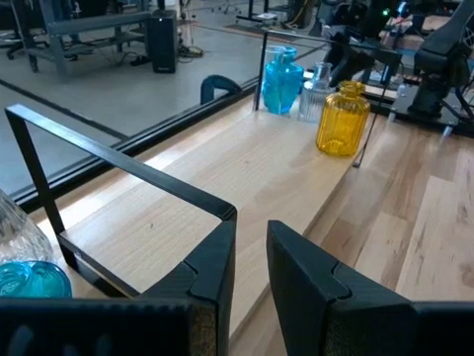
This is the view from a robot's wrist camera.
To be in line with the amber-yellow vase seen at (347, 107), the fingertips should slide 15 cm to the right.
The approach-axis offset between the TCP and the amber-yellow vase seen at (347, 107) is 34 cm.
